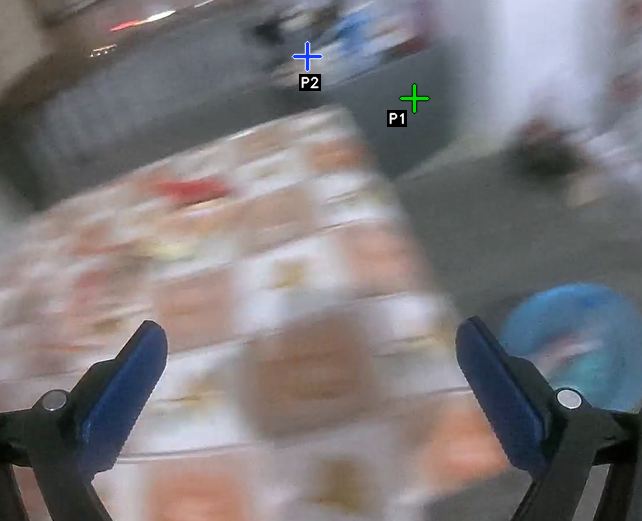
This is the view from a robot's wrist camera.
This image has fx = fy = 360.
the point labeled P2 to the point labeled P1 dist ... 0.36 m
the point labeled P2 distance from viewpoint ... 0.94 m
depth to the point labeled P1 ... 1.04 m
